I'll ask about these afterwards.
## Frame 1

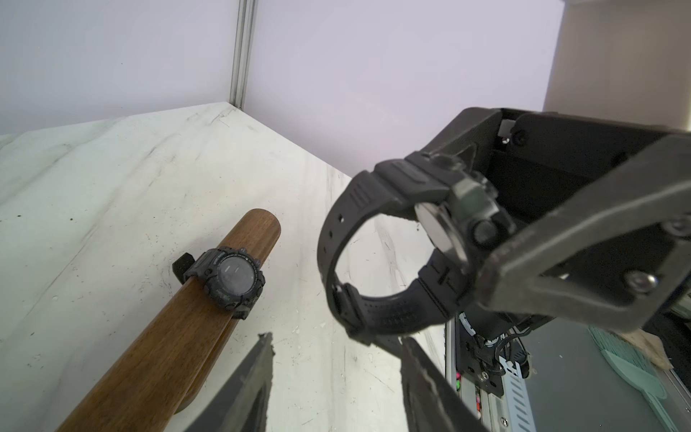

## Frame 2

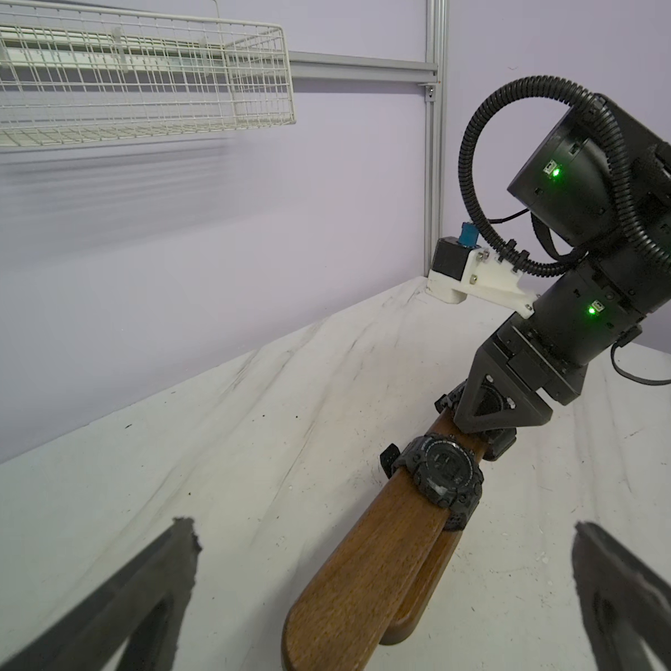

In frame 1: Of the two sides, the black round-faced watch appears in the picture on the left.
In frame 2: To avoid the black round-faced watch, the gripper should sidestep left.
